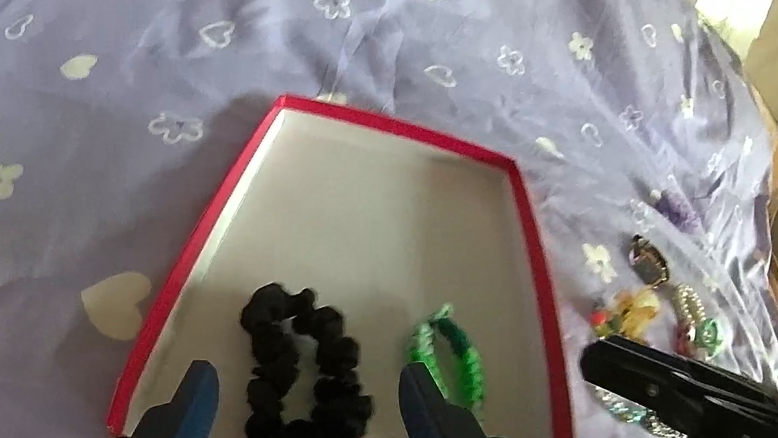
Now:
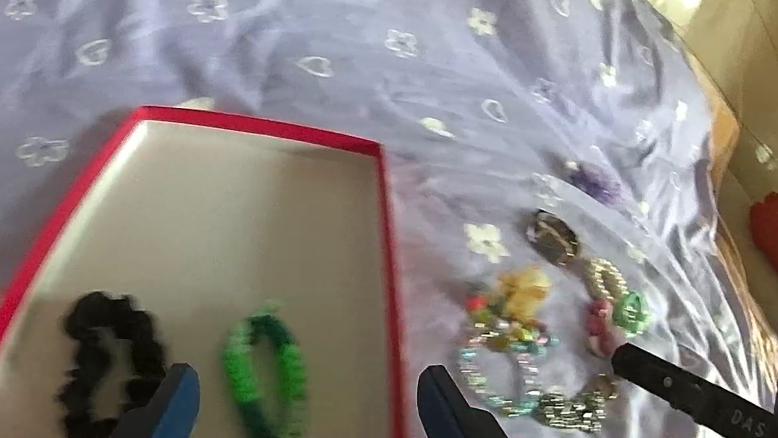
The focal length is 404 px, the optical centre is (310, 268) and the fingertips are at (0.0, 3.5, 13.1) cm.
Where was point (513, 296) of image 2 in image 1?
[628, 313]
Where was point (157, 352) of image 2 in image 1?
[352, 351]
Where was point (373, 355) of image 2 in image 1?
[532, 362]
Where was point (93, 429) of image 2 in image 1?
[284, 431]
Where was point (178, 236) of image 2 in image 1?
[341, 232]
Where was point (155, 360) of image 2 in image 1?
[350, 359]
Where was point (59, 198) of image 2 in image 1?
[216, 181]
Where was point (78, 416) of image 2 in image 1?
[268, 418]
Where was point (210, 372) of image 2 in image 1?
[394, 371]
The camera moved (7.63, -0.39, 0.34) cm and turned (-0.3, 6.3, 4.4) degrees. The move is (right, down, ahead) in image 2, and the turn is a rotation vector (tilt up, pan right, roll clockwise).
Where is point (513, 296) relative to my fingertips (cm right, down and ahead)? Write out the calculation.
Same point in image 1: (628, 313)
Lens distortion: too large to triangulate
Estimated depth: about 25.6 cm
Right of the camera: about 14.2 cm
Down from the camera: about 1.9 cm
Offset = (right, down, depth) - fingertips = (14.2, 1.9, 25.6) - (0.0, 3.5, 13.1) = (14.2, -1.6, 12.5) cm
Is that point where the fingertips would close? no
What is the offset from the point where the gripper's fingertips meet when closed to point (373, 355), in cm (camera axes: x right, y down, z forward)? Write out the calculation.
Same point in image 1: (532, 362)
Lens distortion: too large to triangulate
Estimated depth: about 22.2 cm
Right of the camera: about 3.6 cm
Down from the camera: about 4.9 cm
Offset = (right, down, depth) - fingertips = (3.6, 4.9, 22.2) - (0.0, 3.5, 13.1) = (3.6, 1.4, 9.1) cm
Is that point where the fingertips would close? no
